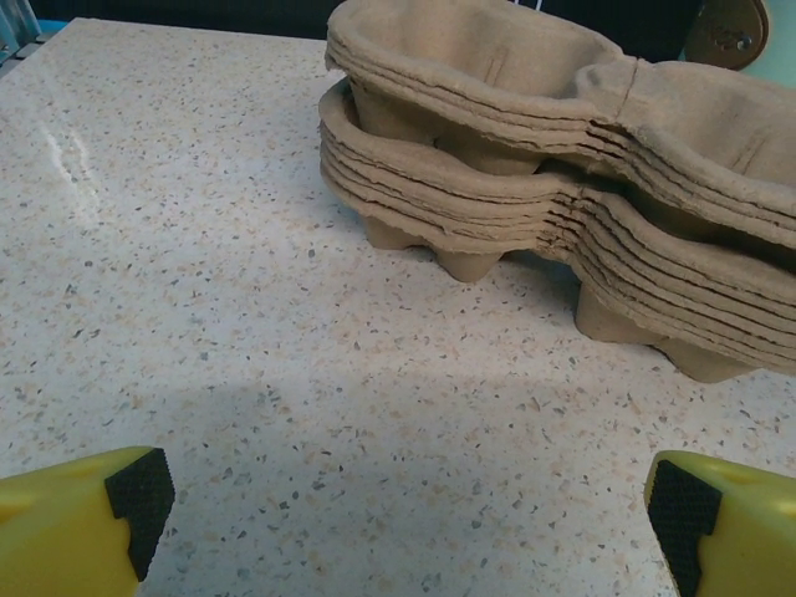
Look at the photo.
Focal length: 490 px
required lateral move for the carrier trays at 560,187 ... right
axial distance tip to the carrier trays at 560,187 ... 0.09 m
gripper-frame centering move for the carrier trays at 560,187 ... right by 0.05 m, then up by 0.03 m
